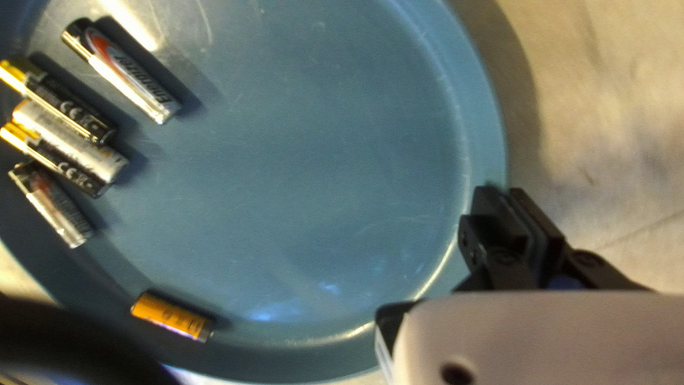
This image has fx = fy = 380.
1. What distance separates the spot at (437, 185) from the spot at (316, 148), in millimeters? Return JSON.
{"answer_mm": 59}
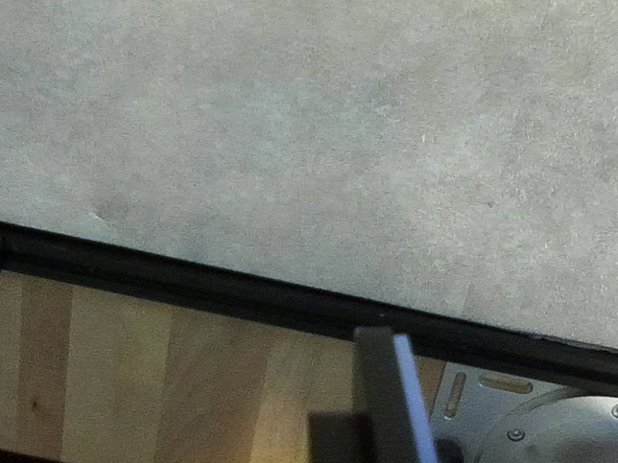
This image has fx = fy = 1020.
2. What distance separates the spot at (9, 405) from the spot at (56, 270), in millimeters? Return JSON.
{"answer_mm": 113}
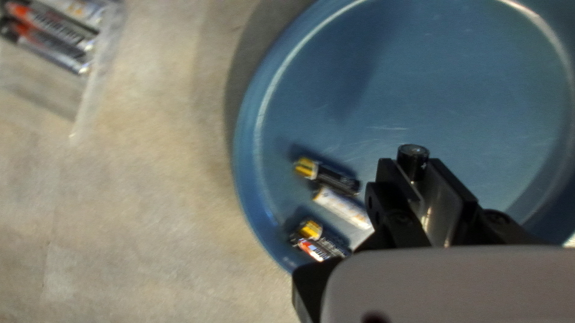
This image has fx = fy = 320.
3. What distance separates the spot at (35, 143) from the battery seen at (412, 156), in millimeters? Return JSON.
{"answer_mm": 259}
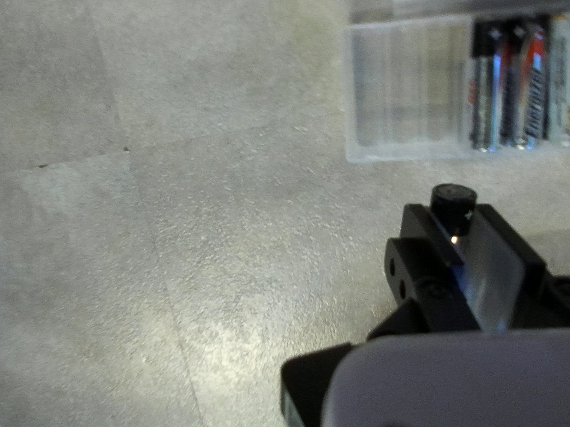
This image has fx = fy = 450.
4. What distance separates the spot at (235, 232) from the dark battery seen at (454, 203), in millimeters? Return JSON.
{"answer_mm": 127}
